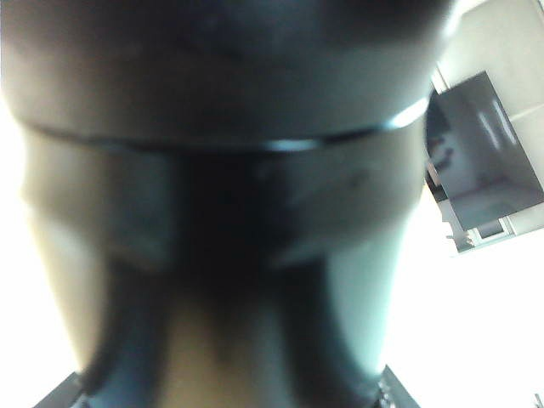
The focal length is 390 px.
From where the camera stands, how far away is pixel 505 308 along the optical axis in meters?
3.620

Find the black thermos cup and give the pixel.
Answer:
(230,170)

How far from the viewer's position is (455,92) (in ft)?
15.098

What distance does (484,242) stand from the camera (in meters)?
5.013

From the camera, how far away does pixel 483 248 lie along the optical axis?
5.037 m

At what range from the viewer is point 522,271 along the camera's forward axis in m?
4.243

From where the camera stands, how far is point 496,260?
467.1 centimetres

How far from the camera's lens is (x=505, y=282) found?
13.618ft
